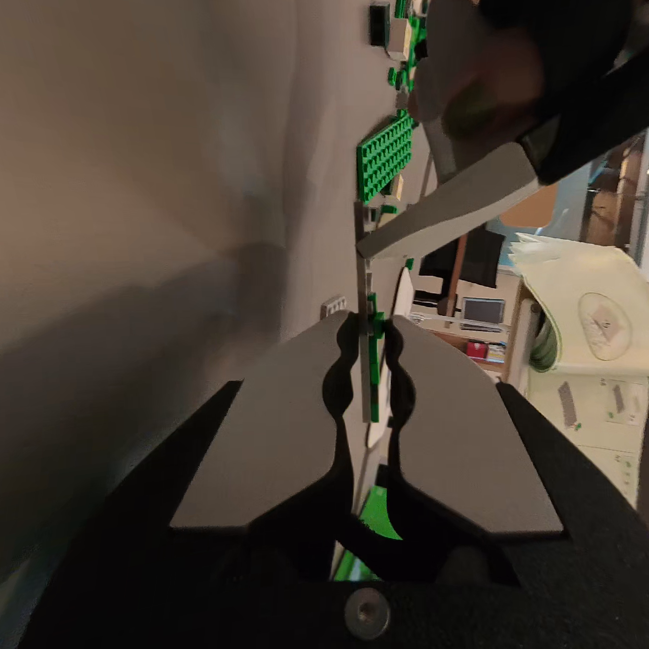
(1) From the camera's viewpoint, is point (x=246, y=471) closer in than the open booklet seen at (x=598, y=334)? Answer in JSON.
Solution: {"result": true}
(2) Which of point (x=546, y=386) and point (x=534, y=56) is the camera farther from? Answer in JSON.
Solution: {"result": "point (x=546, y=386)"}
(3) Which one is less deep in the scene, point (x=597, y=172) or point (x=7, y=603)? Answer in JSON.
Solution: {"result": "point (x=7, y=603)"}
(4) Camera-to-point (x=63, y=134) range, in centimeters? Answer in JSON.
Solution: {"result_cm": 7.1}
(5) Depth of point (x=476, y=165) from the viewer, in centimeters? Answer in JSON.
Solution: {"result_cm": 10.3}
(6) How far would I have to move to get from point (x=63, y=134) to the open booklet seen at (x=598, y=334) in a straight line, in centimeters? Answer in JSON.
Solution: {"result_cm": 48.0}
